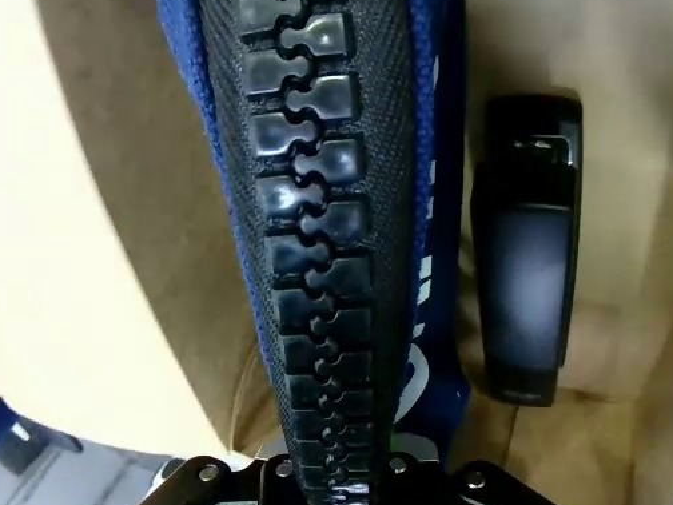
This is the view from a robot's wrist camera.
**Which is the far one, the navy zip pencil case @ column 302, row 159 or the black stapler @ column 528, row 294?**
the black stapler

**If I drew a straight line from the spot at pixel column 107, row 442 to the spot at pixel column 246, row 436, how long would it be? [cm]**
8.7 cm

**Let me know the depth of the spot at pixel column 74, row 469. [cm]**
294.5 cm

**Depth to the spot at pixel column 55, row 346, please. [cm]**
18.6 cm

